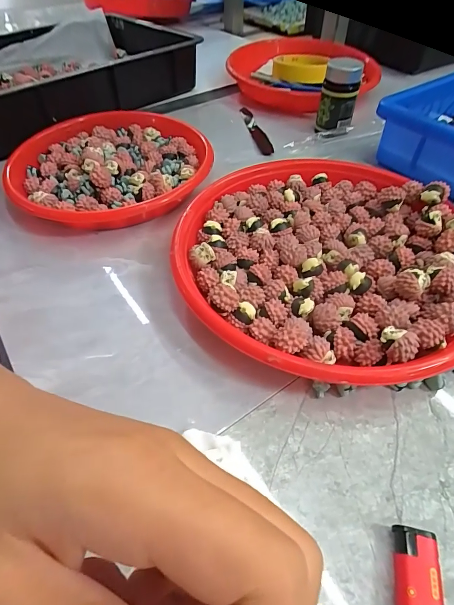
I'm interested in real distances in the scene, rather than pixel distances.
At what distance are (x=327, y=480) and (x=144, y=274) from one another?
19.6 centimetres

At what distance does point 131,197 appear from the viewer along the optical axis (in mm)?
333

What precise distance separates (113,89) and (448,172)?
407 millimetres

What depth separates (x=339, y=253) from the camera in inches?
10.90

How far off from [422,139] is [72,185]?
1.114 feet

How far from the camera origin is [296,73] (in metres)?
0.532

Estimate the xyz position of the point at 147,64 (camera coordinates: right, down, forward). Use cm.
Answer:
(-10.8, -32.2, 47.9)

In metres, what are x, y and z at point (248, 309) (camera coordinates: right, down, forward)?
(0.014, 0.005, 0.236)

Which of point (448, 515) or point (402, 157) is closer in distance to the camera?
point (448, 515)

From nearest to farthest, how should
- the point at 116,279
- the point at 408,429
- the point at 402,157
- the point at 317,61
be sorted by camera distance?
the point at 408,429 < the point at 116,279 < the point at 402,157 < the point at 317,61

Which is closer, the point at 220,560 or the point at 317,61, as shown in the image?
the point at 220,560

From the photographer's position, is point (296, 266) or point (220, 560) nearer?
point (220, 560)

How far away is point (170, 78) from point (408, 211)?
0.407 m

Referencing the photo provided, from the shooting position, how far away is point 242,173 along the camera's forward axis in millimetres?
340

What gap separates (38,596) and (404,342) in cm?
19.3

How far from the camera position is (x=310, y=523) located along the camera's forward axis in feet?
0.575

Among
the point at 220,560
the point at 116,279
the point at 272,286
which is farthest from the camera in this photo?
the point at 116,279

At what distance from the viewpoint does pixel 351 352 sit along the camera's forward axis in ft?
0.729

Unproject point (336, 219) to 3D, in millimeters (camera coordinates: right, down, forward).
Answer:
(95, -72, 307)

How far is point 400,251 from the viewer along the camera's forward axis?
0.278 metres

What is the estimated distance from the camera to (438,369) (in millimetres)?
202

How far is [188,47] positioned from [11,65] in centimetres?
27.7

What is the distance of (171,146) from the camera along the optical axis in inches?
15.39
